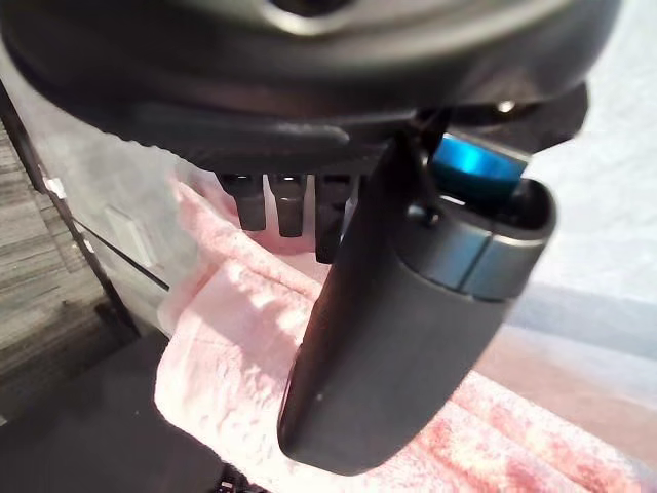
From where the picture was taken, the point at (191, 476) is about 18.9 in away.
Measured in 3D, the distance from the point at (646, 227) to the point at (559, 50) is 3.9 in.
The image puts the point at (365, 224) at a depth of 2.4 in.
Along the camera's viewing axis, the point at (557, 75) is 1.6 in out.
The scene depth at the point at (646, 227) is 3.9 in.
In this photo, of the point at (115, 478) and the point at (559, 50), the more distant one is the point at (115, 478).
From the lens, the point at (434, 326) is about 2.2 in away.
